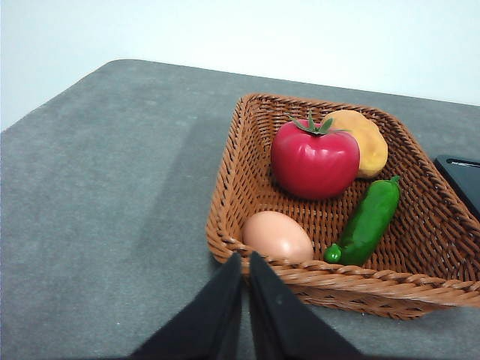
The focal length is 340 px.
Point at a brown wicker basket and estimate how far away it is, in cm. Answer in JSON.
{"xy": [247, 127], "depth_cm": 37.6}
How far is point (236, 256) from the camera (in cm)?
11.7
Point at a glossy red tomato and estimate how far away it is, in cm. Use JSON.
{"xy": [315, 158], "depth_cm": 30.2}
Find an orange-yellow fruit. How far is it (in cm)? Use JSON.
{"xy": [367, 139], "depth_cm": 35.8}
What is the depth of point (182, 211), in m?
0.324
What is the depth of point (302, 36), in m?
0.669
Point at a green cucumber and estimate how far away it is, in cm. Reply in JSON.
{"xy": [367, 222], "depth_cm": 28.3}
